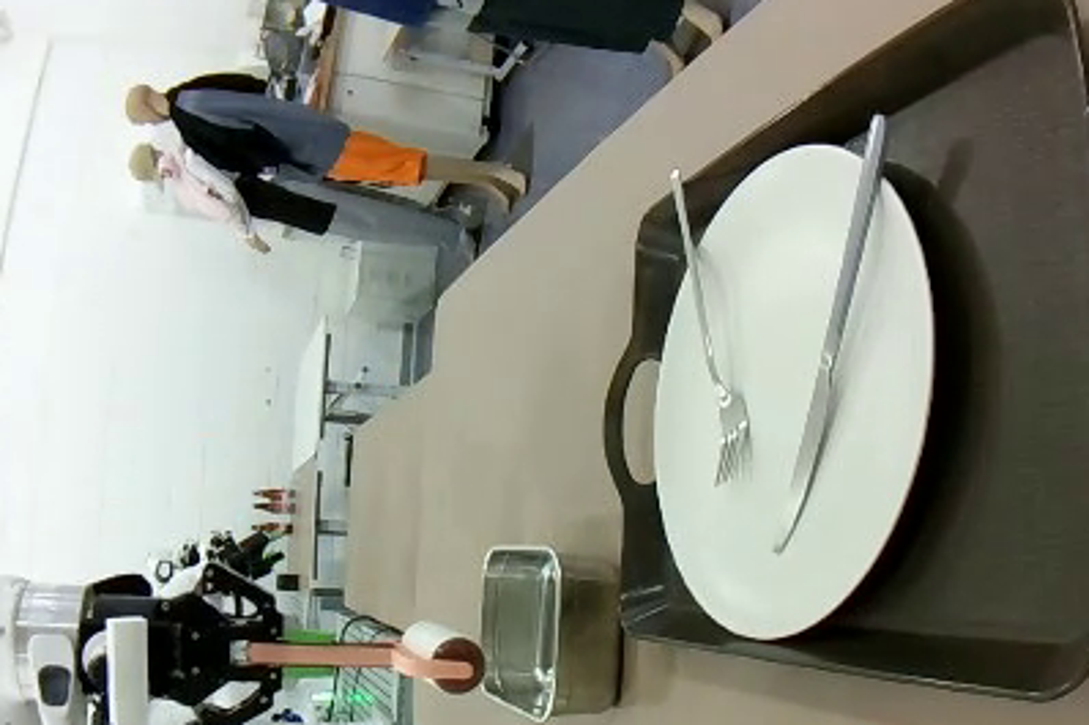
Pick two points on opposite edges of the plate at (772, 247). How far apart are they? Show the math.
Actual size ≈ 25.4 cm
Edges: (753, 635), (834, 149)
Size in the image = √((834 - 753)² + (635 - 149)²) = 493 px
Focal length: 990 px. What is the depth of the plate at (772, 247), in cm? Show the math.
Depth = focal length × actual size / size in the image = 990 × 25.4 / 493 = 51.0 cm
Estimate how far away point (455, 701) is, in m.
1.11
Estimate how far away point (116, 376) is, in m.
5.14
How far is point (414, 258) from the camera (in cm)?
584.8
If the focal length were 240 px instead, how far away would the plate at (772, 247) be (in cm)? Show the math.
Depth = focal length × actual size / size in the image = 240 × 25.4 / 493 = 12.4 cm
